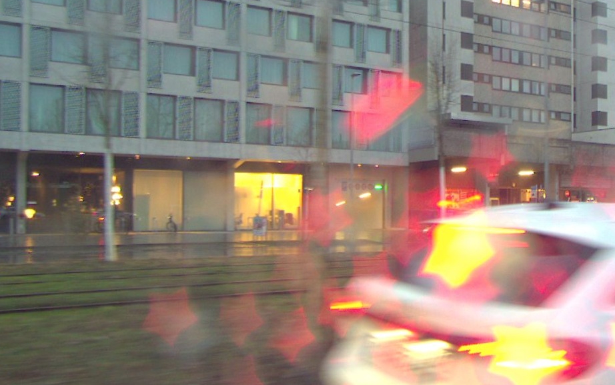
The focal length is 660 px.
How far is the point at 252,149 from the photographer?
130ft

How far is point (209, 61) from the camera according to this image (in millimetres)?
38614

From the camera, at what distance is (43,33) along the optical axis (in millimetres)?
34798

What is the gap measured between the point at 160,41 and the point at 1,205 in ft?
38.7

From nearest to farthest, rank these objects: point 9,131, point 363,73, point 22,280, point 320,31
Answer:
point 320,31
point 22,280
point 9,131
point 363,73

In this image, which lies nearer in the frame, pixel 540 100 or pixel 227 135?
pixel 227 135

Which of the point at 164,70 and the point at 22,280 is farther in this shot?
the point at 164,70

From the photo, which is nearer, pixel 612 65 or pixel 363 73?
pixel 363 73

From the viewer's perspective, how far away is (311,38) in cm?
586

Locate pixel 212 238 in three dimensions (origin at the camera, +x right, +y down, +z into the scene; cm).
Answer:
(-454, 215, 3229)

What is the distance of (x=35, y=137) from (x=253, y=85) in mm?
12310

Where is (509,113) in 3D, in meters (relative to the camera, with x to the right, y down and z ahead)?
(20.49, -7.74, 64.98)

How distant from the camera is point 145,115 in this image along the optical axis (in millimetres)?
37235

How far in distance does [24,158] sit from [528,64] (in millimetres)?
48652

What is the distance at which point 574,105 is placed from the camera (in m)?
68.3

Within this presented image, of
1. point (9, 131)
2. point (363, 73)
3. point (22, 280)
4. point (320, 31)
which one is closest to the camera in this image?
point (320, 31)

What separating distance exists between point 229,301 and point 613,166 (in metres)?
53.4

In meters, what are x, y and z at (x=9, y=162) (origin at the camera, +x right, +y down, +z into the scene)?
(-15.61, -1.52, 36.02)

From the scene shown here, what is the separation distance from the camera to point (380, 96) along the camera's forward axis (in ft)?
143

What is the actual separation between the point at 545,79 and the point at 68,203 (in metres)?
49.7

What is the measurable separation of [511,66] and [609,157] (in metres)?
16.0

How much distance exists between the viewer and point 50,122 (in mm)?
35361

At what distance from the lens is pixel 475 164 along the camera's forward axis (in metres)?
48.5
